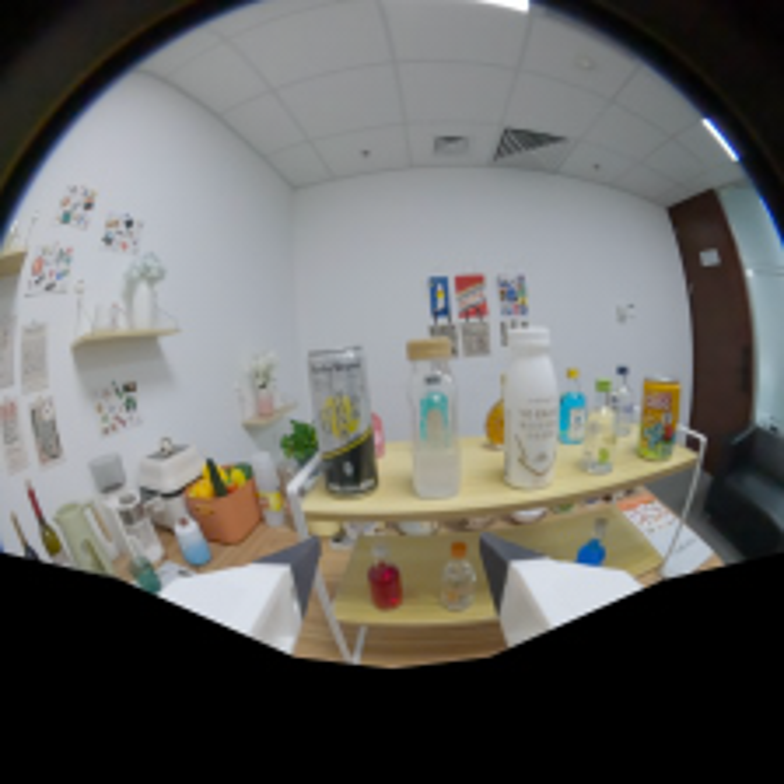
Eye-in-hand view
Question: Filling the blank in 'the white bottle near (530,411) is to the ___ of the red bottle near (386,582)', which word makes it true, left or right?
Answer: right

Question: If this picture were projected onto a translucent screen, which side would the white bottle near (530,411) be on for someone watching from behind it: left or right?
Answer: left

Question: Drag the shelf rack near (526,498) horizontally toward the nearest side edge of the frame. Which of its sides is at the back, left or right?
Answer: left

Question: Imagine wiping the image blank with a sideways stroke beginning at the right border. Does the shelf rack near (526,498) vanish ahead of the centre point?
Answer: yes

